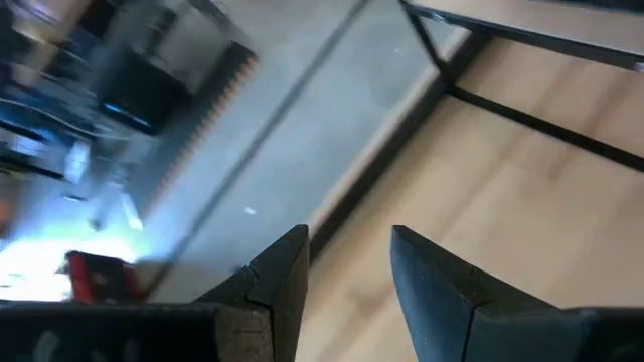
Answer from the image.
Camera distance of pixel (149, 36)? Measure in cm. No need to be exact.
269 centimeters
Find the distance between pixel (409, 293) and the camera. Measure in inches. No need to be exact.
3 inches
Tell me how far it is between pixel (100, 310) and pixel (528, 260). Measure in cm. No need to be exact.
32 centimeters
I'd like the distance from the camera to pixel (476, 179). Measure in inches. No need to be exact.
13 inches
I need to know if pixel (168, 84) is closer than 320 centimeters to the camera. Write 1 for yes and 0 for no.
1
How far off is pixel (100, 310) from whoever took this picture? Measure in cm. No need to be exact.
3 centimeters
